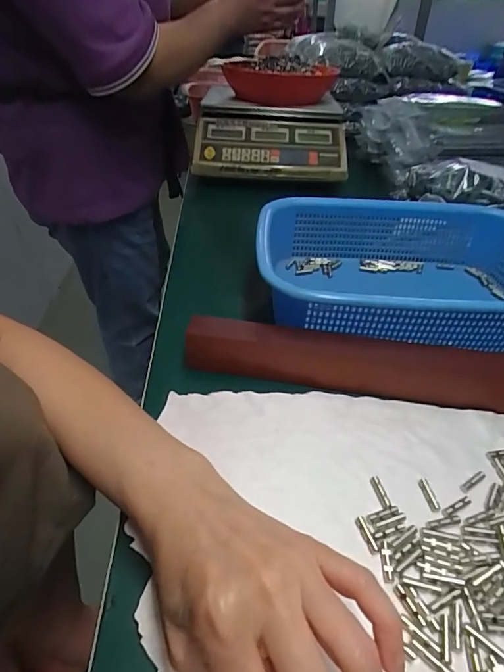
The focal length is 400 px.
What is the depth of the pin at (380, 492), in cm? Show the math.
Edges: (373, 476), (388, 509)
Actual span: about 2.3 cm
Apparent span = sqrt((388 - 373)^2 + (509 - 476)^2) = 36 px
Distance = focal length * actual span / apparent span = 400 * 2.3 / 36 = 25.6 cm
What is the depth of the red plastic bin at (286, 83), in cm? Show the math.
Edges: (222, 70), (338, 74)
Actual span: about 20.1 cm
Apparent span = sqrt((338 - 222)^2 + (74 - 70)^2) = 116 px
Distance = focal length * actual span / apparent span = 400 * 20.1 / 116 = 69.3 cm
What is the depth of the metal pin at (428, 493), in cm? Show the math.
Edges: (421, 478), (437, 512)
Actual span: about 2.3 cm
Apparent span = sqrt((437 - 421)^2 + (512 - 478)^2) = 38 px
Distance = focal length * actual span / apparent span = 400 * 2.3 / 38 = 24.2 cm
